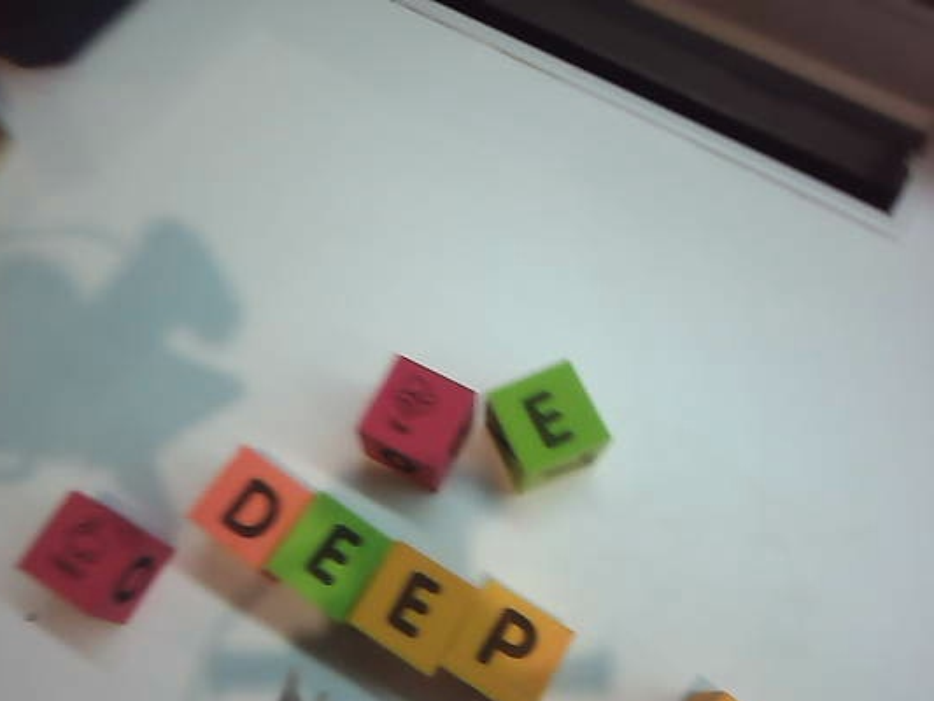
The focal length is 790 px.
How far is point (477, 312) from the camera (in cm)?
50.7
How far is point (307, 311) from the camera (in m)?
0.52
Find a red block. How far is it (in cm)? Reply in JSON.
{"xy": [414, 428], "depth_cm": 43.4}
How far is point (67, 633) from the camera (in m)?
0.46
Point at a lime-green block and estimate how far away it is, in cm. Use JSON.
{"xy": [332, 552], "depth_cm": 41.7}
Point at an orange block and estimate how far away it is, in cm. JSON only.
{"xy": [251, 507], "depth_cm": 42.6}
